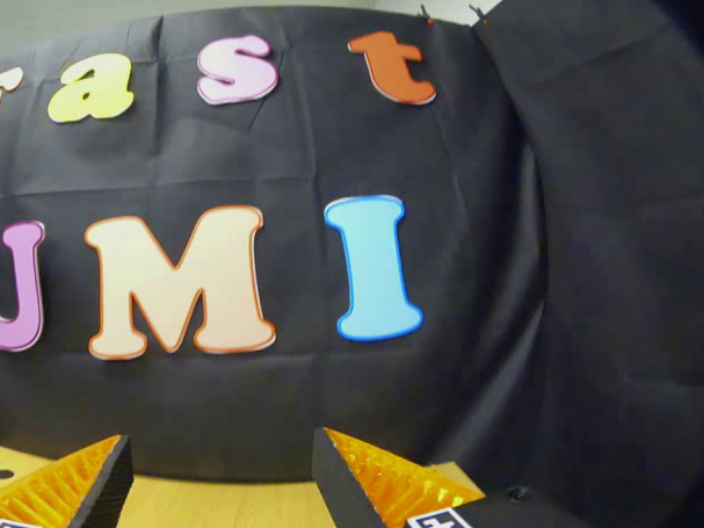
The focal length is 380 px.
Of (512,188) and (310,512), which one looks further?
(512,188)

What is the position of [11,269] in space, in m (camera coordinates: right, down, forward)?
(-0.714, 0.006, 0.545)

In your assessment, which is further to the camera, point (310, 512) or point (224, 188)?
point (224, 188)

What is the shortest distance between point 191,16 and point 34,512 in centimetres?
120.9

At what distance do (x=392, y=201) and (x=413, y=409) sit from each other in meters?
0.500

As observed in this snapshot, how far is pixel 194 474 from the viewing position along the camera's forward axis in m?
0.615

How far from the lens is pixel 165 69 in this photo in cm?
73.5

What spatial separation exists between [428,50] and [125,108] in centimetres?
87.7

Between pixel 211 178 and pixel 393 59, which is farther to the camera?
pixel 393 59

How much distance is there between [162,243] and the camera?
66.1 centimetres

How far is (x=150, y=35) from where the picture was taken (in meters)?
0.741

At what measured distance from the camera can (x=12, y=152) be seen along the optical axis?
1.909 ft

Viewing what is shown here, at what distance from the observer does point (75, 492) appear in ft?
0.228

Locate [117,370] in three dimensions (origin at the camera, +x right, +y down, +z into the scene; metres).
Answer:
(-0.447, 0.245, 0.595)

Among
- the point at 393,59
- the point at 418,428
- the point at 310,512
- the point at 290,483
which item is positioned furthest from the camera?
the point at 393,59

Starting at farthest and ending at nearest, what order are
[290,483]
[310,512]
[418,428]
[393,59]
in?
[393,59] → [418,428] → [290,483] → [310,512]

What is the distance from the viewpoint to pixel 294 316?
2.317 feet

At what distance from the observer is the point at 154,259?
0.648 m

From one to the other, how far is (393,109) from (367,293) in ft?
1.680

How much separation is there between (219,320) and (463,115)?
84.4cm

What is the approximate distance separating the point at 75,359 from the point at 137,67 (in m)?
0.830

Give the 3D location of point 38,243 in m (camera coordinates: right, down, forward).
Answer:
(-0.628, -0.059, 0.560)

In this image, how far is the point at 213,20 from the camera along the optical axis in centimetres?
79.8
